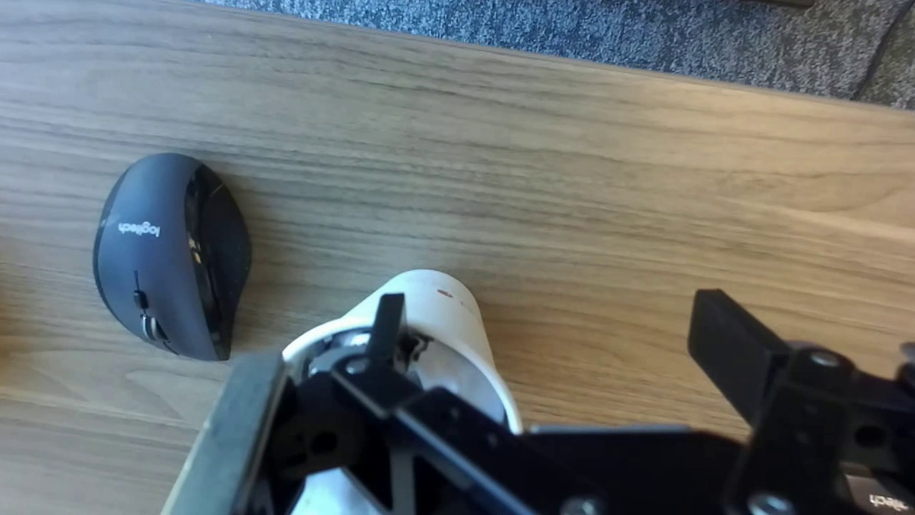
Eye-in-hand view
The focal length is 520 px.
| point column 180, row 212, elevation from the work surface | 3.6cm. |
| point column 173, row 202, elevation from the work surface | 3.5cm. |
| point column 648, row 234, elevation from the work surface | 0.0cm. |
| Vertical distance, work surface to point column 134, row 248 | 4.2cm. |
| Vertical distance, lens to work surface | 26.0cm. |
